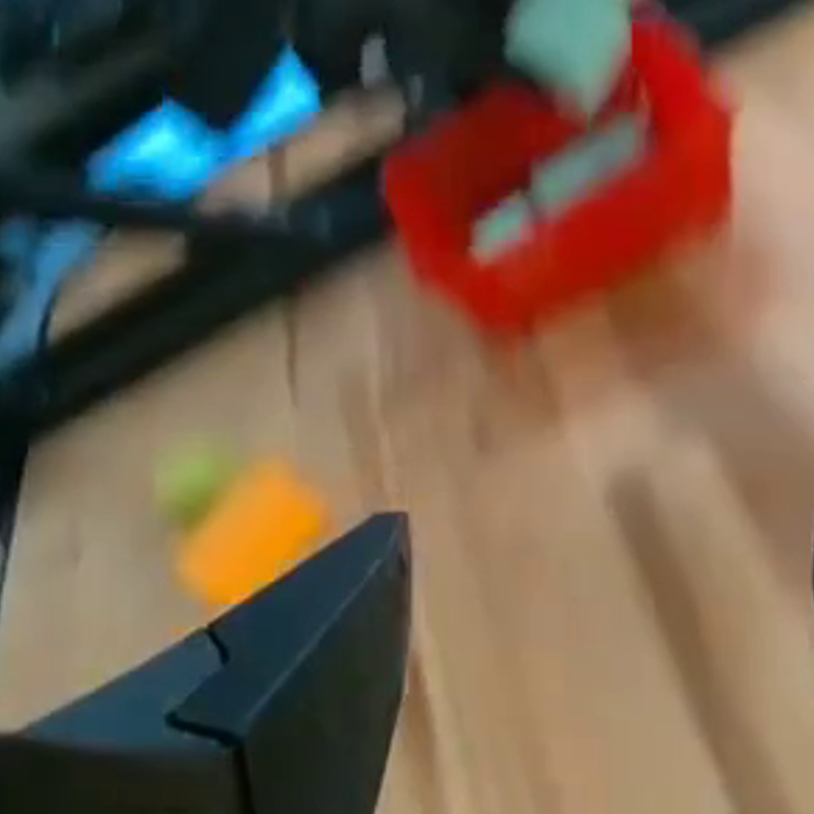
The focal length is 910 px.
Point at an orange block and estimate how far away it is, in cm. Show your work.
Location: (255, 535)
Opposite edges: (197, 593), (305, 484)
Apparent span = √((305 − 197)² + (593 − 484)²) = 153 px
True span ≈ 6.2 cm
Distance from the camera = focal length × true span ÷ apparent span = 910 × 6.2 ÷ 153 = 36.9 cm
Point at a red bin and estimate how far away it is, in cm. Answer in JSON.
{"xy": [460, 166], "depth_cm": 46.6}
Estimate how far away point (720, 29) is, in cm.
49.5
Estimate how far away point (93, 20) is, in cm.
74.5
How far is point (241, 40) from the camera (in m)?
0.254
